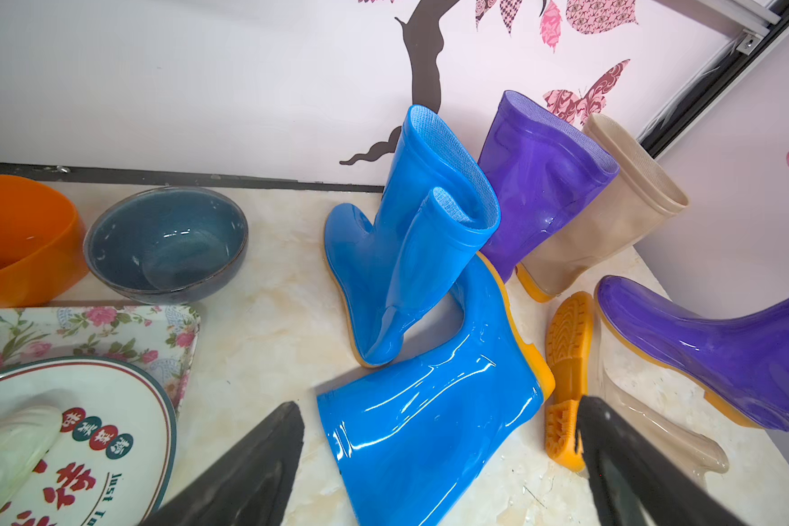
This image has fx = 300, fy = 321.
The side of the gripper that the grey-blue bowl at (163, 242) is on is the left.
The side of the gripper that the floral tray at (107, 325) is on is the left.
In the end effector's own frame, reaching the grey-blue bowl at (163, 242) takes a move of 329 mm to the left, 71 mm down and 267 mm forward.
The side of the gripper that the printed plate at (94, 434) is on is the left.
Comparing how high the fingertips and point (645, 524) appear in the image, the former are higher.
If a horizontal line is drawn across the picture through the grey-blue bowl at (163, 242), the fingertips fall below it.
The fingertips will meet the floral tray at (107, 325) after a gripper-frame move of 346 mm to the left, 124 mm down and 187 mm forward.
